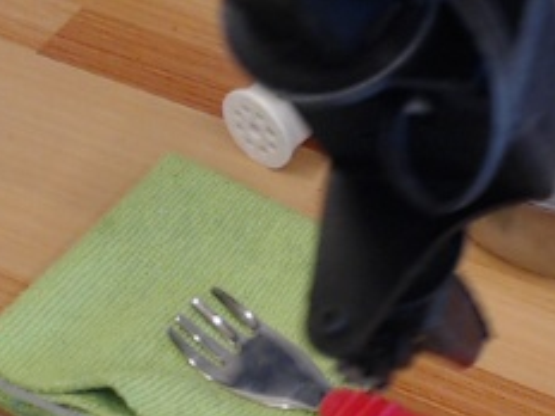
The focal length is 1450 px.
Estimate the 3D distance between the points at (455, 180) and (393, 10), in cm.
4.7
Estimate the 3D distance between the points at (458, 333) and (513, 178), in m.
0.044
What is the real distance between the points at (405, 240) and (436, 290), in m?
0.016
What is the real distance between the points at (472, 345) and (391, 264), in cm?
4.5
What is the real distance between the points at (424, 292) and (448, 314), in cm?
0.8
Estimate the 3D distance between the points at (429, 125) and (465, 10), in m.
0.024
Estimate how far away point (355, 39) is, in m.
0.240
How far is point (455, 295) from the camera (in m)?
0.296
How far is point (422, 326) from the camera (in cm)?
28.7
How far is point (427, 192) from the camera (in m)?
0.281
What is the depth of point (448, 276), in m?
0.293
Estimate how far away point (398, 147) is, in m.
0.272
